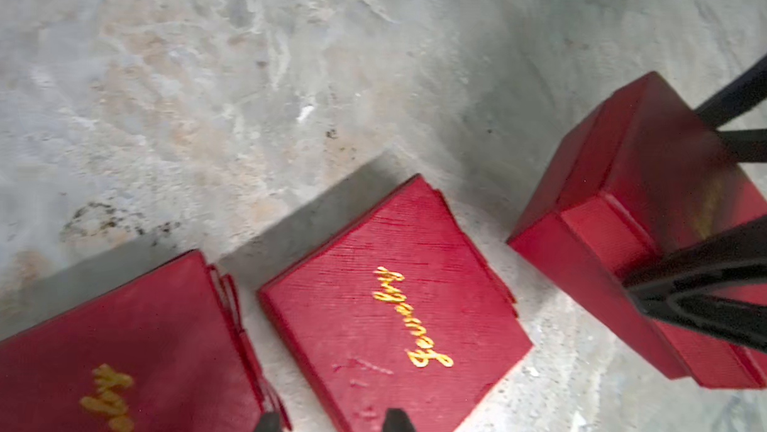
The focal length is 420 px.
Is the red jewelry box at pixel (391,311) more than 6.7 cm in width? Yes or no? yes
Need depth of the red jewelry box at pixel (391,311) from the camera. 16.8 cm
